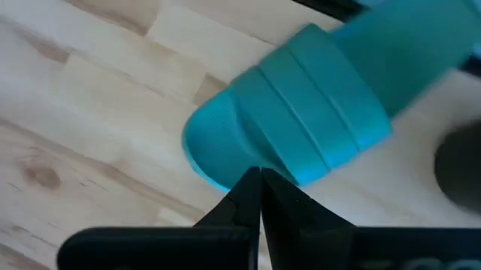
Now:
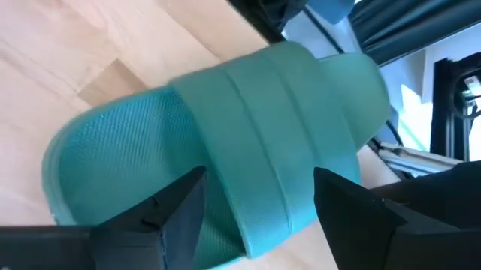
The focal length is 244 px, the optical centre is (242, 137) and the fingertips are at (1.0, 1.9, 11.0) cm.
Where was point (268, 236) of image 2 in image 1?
[309, 173]
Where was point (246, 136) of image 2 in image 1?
[279, 107]
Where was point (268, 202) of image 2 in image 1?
[301, 149]
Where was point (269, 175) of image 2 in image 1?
[298, 129]
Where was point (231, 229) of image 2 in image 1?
[283, 166]
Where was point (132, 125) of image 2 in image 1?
[220, 113]
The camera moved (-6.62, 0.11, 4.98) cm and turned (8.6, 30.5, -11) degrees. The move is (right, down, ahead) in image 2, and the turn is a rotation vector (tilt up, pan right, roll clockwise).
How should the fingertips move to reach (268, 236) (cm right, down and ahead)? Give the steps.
In image 1: (309, 173)
Lens distortion: small
With the camera's turn undone = (309, 173) rotated by (-8.6, -30.5, 11) degrees = (164, 212)
Disparity in x = 164 - 268 = -104 px
Pixels from centre = 164 - 242 = -78 px
Depth = (focal length * move right - pixels from centre * move ahead) / disparity = (244 * (-6.62) - (-78) * 4.98) / (-104) = (-1615.28 - (-388.44)) / (-104) = -1226.84 / (-104) = 11.8 cm
Right of the camera = (x - centre x) * depth / focal length = (268 - 242) * 11.8 / 244 = 1.3 cm
Down from the camera = (y - centre y) * depth / focal length = (236 - 137) * 11.8 / 244 = 4.8 cm
Offset = (right, down, depth) - fingertips = (1.3, 4.8, 11.8) - (1.0, 1.9, 11.0) = (0.3, 2.9, 0.8) cm
Is that point where the fingertips would close? no
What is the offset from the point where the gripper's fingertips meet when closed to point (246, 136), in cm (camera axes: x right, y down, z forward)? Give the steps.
In image 1: (279, 107)
Lens distortion: small
With the camera's turn undone = (279, 107) rotated by (-8.6, -30.5, 11) degrees = (147, 139)
Disparity in x = 147 - 246 = -99 px
Pixels from centre = 147 - 242 = -95 px
Depth = (focal length * move right - pixels from centre * move ahead) / disparity = (244 * (-6.62) - (-95) * 4.98) / (-99) = (-1615.28 - (-473.1)) / (-99) = -1142.18 / (-99) = 11.5 cm
Right of the camera = (x - centre x) * depth / focal length = (246 - 242) * 11.5 / 244 = 0.2 cm
Down from the camera = (y - centre y) * depth / focal length = (136 - 137) * 11.5 / 244 = 0.0 cm
Offset = (right, down, depth) - fingertips = (0.2, 0.0, 11.5) - (1.0, 1.9, 11.0) = (-0.8, -1.9, 0.5) cm
Is that point where the fingertips would close? maybe
